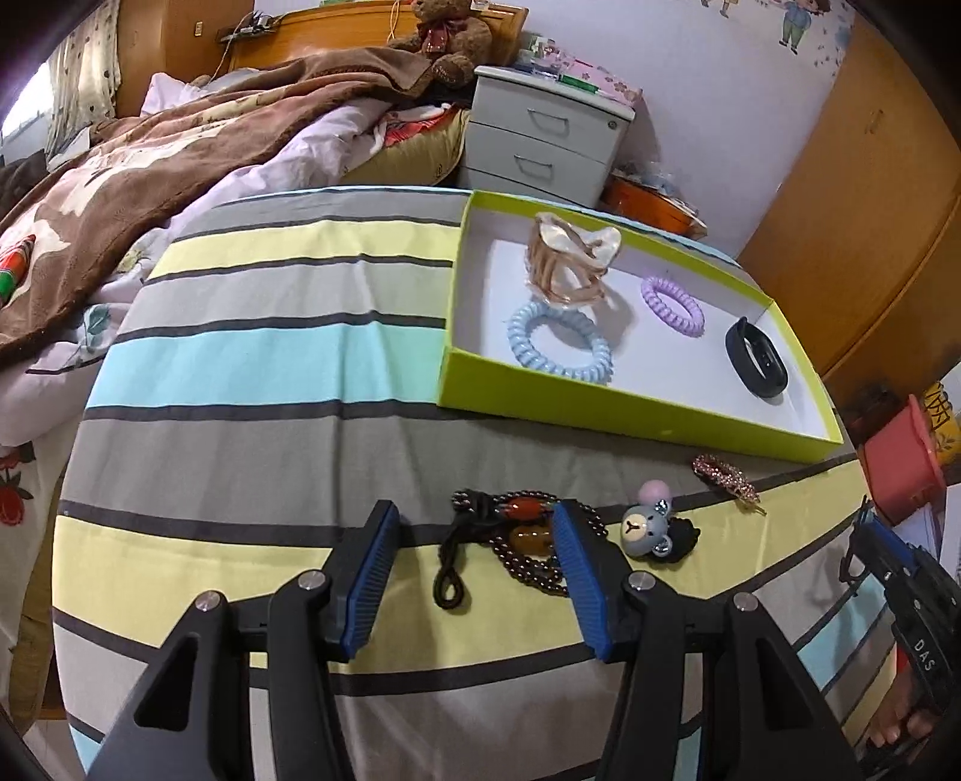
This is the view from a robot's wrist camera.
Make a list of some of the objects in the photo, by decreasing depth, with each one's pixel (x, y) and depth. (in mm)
gray drawer cabinet: [526, 134], 726 mm
black wristband: [753, 355], 231 mm
purple spiral hair tie: [694, 325], 215 mm
green and white box: [666, 384], 186 mm
blue spiral hair tie: [600, 372], 170 mm
beige hair claw clip: [567, 264], 159 mm
pink glitter hair clip: [710, 468], 154 mm
dark beaded necklace: [488, 520], 119 mm

